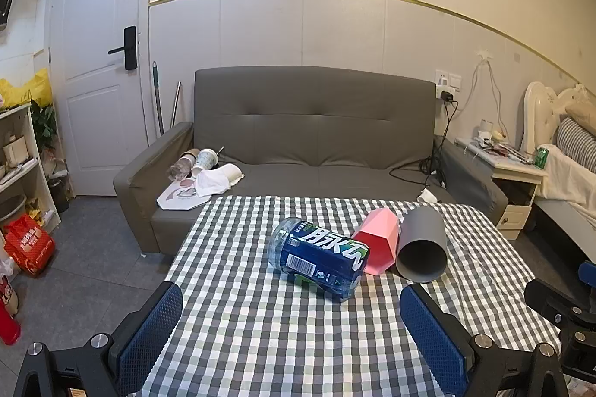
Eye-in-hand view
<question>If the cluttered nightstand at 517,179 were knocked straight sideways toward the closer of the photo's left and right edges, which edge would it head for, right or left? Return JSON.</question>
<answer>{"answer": "right"}</answer>
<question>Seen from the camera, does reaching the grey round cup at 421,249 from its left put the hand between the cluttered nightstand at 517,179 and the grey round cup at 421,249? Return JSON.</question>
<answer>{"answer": "no"}</answer>
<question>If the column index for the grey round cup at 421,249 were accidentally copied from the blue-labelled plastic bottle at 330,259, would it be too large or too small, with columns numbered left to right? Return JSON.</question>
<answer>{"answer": "too small"}</answer>
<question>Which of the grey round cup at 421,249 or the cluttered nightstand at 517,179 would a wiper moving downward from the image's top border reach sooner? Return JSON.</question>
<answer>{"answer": "the cluttered nightstand"}</answer>
